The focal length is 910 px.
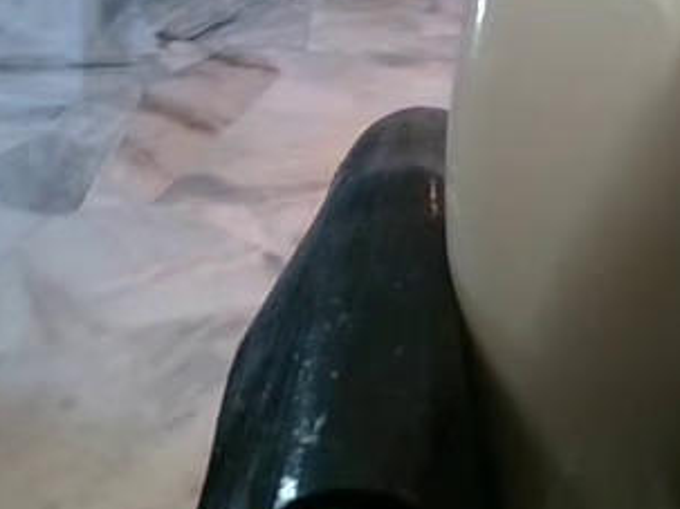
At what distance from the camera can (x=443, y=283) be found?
0.205ft

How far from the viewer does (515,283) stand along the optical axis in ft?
0.19

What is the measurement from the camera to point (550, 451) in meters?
0.06

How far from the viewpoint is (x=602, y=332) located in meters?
0.06

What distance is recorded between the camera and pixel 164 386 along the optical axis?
1.21m

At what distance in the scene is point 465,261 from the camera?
61 mm

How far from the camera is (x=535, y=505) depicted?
64 mm

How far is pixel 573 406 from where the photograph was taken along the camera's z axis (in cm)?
6.0

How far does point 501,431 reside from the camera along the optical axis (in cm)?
6.3
